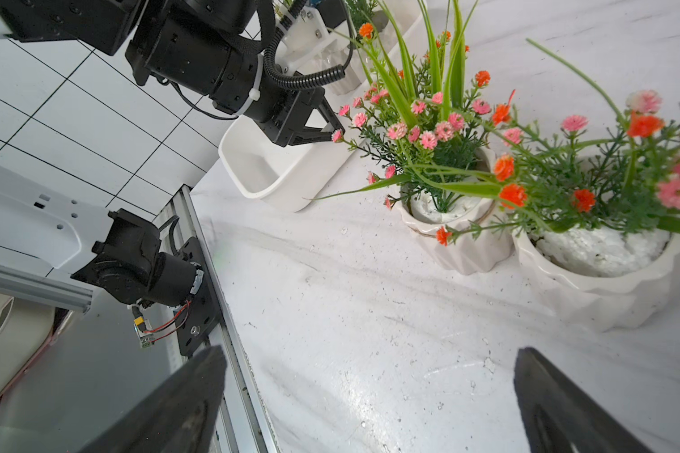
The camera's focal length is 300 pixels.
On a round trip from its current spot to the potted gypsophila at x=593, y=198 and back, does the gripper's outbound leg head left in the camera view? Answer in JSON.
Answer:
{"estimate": "no"}
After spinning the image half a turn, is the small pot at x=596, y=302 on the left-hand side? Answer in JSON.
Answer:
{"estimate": "yes"}
